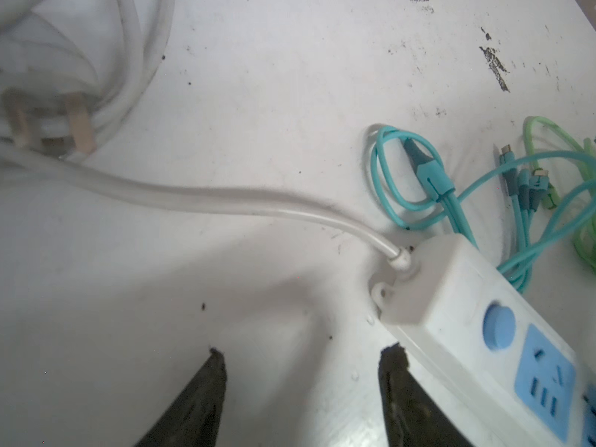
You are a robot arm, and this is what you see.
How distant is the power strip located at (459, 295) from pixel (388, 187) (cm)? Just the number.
6.4
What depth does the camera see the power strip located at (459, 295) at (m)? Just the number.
0.114
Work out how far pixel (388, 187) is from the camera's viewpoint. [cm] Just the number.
14.8
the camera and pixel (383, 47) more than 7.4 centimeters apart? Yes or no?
yes
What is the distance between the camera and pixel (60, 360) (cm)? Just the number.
8.5
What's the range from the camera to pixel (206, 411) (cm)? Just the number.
7.7
